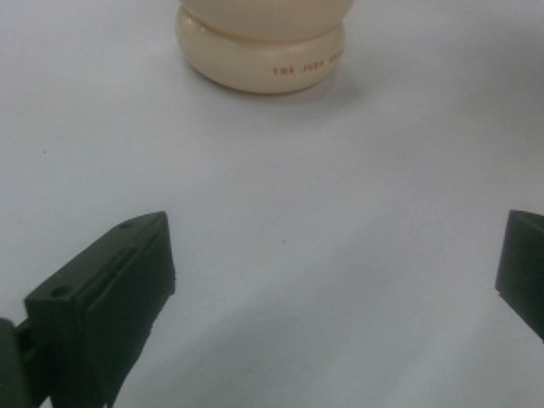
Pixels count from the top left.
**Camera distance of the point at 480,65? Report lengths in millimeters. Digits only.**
267

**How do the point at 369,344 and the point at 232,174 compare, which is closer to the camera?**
point at 369,344

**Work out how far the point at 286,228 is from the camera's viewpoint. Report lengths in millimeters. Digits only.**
163

